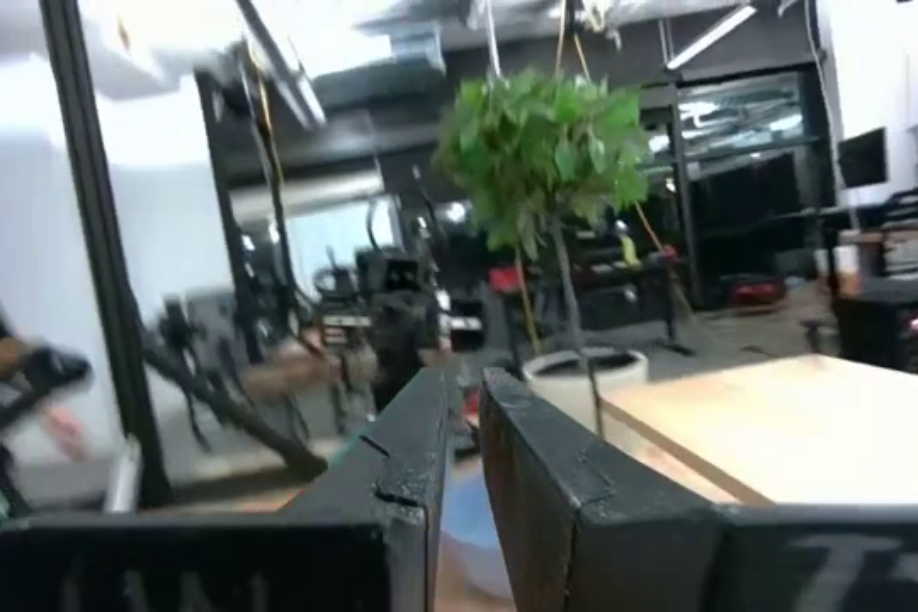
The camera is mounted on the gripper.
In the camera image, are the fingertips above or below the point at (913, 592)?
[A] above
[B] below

A

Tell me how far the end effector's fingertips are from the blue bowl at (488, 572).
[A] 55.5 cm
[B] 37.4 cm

B

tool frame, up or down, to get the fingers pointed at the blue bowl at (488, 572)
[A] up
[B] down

B

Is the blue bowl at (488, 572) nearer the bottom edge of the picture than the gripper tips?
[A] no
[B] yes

B

